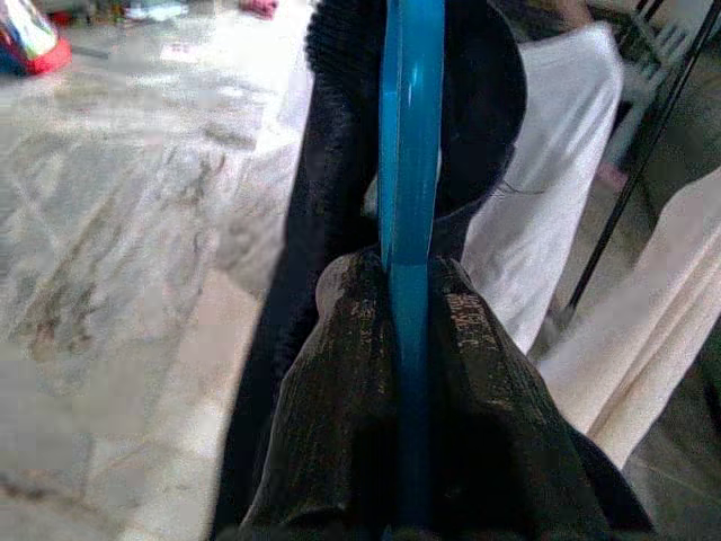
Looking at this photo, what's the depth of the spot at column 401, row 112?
I'd estimate 2.9in.
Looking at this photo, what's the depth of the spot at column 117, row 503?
I'd estimate 28.5in.
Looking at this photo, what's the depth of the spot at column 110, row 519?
I'd estimate 27.9in.
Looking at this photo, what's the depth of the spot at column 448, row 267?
I'd estimate 3.2in.
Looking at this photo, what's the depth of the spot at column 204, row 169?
I'd estimate 52.2in.
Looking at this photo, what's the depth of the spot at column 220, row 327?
I'd estimate 38.1in.
